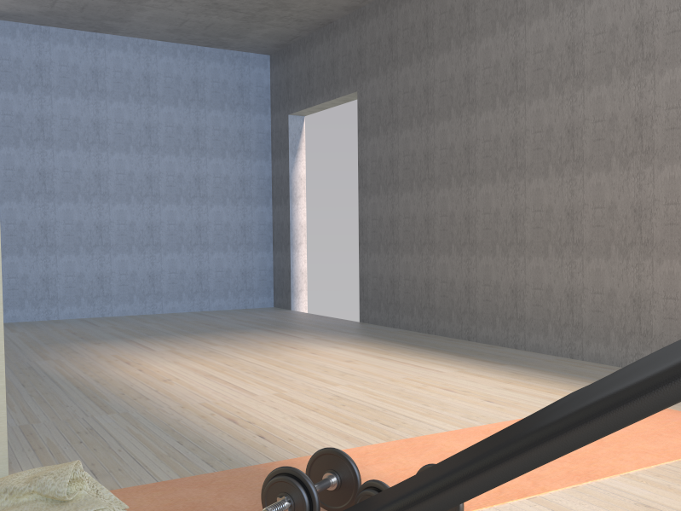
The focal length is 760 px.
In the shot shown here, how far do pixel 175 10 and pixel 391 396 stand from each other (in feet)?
15.2

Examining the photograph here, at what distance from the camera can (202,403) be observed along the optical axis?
3.46 m

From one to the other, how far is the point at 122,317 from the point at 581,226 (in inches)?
187

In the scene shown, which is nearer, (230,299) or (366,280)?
(366,280)

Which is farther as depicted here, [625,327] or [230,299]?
[230,299]

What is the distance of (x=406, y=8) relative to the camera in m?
6.05

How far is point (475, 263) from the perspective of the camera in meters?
5.35

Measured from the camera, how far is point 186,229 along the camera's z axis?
7.96m

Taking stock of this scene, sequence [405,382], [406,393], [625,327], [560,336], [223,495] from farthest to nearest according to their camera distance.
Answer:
[560,336]
[625,327]
[405,382]
[406,393]
[223,495]

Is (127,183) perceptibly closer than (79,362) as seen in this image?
No

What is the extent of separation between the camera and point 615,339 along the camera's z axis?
4.25 metres

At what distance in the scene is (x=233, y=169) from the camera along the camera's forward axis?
8206 millimetres

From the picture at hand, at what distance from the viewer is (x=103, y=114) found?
24.8 ft

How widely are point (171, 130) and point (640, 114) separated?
5.10m

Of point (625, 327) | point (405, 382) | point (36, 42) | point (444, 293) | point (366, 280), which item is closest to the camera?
point (405, 382)

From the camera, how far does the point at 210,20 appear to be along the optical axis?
278 inches

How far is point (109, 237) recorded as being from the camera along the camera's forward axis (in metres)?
7.59

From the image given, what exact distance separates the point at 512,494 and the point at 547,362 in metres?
2.39

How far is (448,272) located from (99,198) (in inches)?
148

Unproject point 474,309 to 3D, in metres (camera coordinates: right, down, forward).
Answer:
(0.96, 0.38, 5.37)

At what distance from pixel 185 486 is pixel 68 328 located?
4753 millimetres

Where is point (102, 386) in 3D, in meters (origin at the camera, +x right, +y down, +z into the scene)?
(-1.21, 0.67, 3.91)

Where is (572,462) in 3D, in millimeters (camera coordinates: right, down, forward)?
(760, 679, 2428)
